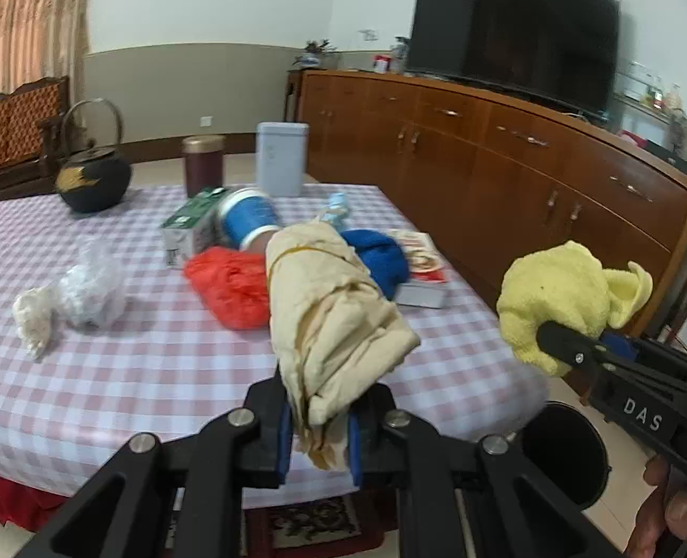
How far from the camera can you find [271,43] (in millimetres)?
2122

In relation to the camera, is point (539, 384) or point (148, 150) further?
point (148, 150)

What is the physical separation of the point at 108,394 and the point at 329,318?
0.682 feet

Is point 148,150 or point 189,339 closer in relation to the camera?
point 189,339

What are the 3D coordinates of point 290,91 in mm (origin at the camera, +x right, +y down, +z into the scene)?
(-412, -1543, 2318)

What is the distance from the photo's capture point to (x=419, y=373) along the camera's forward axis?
25.6 cm

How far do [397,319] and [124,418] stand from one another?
201 millimetres

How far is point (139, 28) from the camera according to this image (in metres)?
1.51

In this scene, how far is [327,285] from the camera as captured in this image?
0.10 m

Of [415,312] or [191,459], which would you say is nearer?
[191,459]

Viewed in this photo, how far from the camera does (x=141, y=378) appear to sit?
0.20 metres

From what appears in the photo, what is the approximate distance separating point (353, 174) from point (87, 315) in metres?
1.70

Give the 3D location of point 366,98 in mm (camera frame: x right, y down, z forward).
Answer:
(137, -949, 1517)

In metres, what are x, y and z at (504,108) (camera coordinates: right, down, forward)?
(0.568, -0.577, 0.901)

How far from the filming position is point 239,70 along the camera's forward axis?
7.016 feet

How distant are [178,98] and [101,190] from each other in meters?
2.28

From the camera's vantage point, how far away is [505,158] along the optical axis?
96.2 cm

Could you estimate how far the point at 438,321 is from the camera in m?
0.32

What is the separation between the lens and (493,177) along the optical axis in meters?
1.02

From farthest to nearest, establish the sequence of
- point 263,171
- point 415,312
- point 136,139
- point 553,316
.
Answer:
point 136,139 → point 263,171 → point 415,312 → point 553,316

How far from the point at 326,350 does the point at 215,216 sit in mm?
328

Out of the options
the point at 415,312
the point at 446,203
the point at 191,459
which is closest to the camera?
the point at 191,459

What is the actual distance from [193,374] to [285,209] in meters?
0.34
